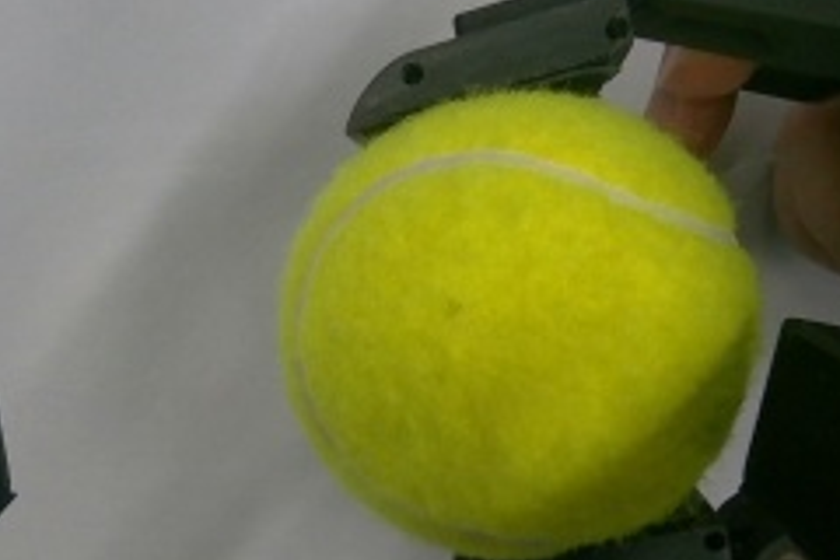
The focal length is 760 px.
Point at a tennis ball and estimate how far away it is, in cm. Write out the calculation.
Position in the image: (519, 295)
Edge pixels: (281, 325), (757, 325)
Apparent size = 757 - 281 = 476 px
Real size: about 6.1 cm
Distance = focal length * real size / apparent size = 760 * 6.1 / 476 = 9.7 cm
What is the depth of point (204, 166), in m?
0.181
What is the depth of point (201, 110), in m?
0.179
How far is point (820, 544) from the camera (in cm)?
8.1
